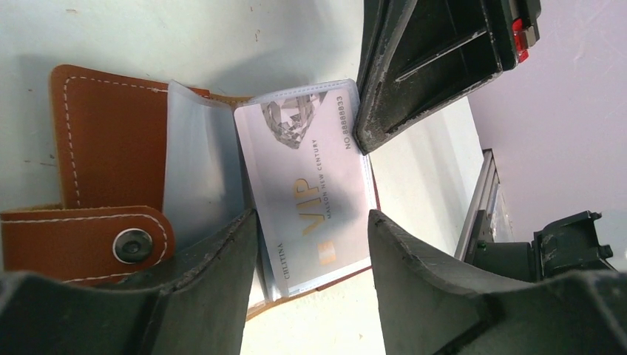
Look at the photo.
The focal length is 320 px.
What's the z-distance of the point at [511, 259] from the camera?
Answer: 38.5 cm.
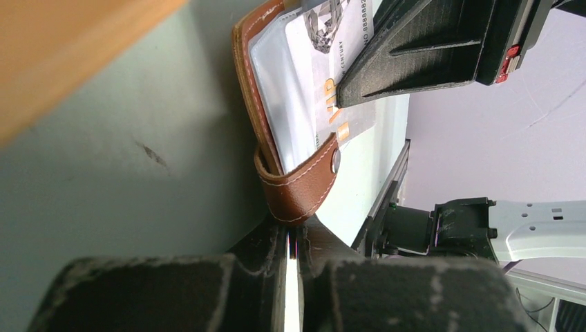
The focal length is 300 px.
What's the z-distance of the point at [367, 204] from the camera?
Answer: 35.8 cm.
